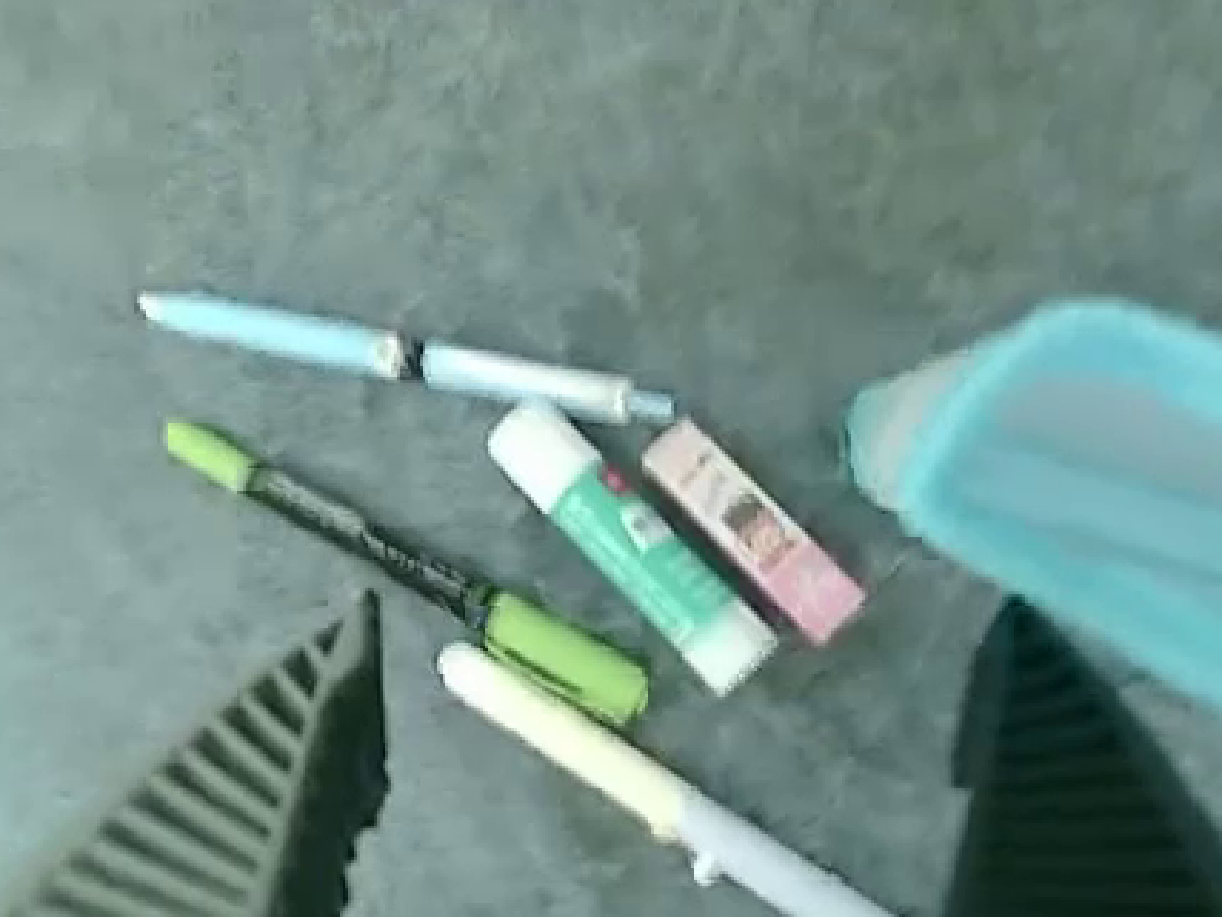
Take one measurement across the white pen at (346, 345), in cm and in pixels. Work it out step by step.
True size ≈ 14.7 cm
Opposite edges: (137, 303), (671, 412)
Size in the image = √((671 - 137)² + (412 - 303)²) = 545 px
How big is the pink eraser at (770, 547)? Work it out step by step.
True size ≈ 6.0 cm
Opposite edges: (659, 437), (843, 620)
Size in the image = √((843 - 659)² + (620 - 437)²) = 260 px
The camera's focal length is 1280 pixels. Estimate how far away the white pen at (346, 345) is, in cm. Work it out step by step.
Depth = focal length × true size / size in the image = 1280 × 14.7 / 545 = 34.5 cm
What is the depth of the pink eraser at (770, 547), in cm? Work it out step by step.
Depth = focal length × true size / size in the image = 1280 × 6.0 / 260 = 29.5 cm
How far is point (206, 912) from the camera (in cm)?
8.9
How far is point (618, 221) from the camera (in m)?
0.329
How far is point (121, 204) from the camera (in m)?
0.357
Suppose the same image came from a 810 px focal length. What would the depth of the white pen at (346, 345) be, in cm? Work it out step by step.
Depth = focal length × true size / size in the image = 810 × 14.7 / 545 = 21.8 cm
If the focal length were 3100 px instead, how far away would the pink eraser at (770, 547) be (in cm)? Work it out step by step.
Depth = focal length × true size / size in the image = 3100 × 6.0 / 260 = 71.5 cm
